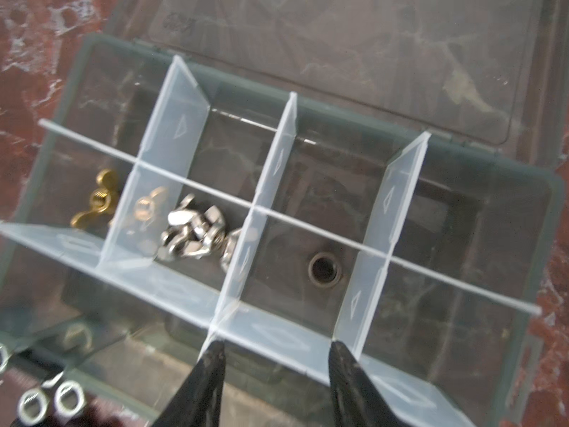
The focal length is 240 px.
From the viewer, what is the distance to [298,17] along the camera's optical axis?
0.648ft

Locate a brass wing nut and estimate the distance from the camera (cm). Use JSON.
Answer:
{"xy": [96, 207], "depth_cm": 18.3}

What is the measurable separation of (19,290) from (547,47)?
0.411 meters

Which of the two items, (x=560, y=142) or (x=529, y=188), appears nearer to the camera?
(x=529, y=188)

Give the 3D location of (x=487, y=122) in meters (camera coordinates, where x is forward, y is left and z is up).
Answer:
(0.182, -0.146, 0.061)

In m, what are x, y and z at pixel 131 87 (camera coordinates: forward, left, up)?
(0.198, 0.130, 0.100)

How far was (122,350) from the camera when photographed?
173 mm

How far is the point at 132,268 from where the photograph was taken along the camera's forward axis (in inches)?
6.07

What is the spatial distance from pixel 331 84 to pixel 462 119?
98 mm

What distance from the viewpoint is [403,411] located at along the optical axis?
4.55 inches

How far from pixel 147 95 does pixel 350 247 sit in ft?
0.666

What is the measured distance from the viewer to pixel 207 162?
0.192m

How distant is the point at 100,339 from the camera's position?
17.1 centimetres

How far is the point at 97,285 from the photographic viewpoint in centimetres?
19.0

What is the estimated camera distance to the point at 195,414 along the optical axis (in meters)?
0.061

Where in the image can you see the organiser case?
[551, 222]

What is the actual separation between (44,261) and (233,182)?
15.0 cm

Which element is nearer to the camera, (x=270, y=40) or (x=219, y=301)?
(x=219, y=301)

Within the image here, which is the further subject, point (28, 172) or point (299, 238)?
point (28, 172)
